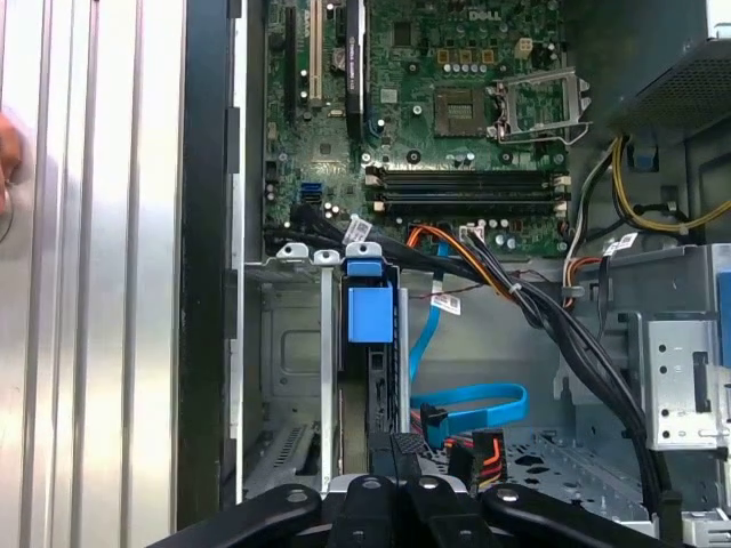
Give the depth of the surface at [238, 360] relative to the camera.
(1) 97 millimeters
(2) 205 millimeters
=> (2)
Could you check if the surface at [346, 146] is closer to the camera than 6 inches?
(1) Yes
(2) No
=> (2)
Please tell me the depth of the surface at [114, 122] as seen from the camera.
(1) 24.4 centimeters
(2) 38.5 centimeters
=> (2)
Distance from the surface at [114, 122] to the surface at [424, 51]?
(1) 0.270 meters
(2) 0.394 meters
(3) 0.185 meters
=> (1)
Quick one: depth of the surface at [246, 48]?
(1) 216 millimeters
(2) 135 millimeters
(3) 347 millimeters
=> (1)
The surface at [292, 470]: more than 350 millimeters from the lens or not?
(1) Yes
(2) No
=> (2)
